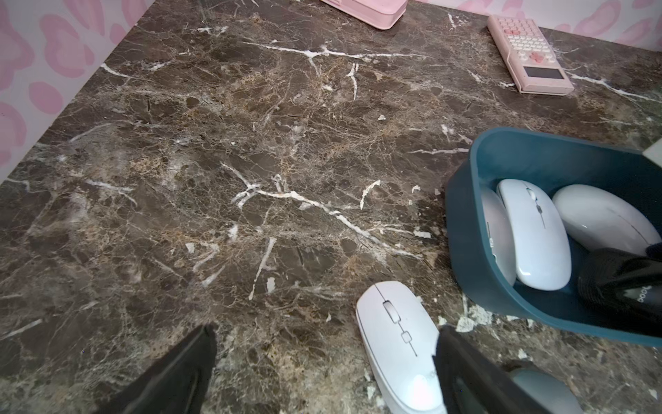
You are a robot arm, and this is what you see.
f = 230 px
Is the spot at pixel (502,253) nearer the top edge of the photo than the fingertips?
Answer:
Yes.
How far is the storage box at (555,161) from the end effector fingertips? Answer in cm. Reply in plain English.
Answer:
Distance from the claw tips to the storage box at (555,161) is estimated at 29.9 centimeters.
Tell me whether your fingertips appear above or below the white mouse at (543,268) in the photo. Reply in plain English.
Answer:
In the photo, the fingertips are below the white mouse at (543,268).
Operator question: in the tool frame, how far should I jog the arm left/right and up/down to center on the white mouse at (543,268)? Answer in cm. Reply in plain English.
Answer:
To center the white mouse at (543,268) on the tool axis, the gripper moves 19.8 centimeters to the right and 5.2 centimeters down.
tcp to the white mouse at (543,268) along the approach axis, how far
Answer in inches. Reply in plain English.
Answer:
In the gripper's forward direction, the gap from the tips to the white mouse at (543,268) measures 3.9 inches.
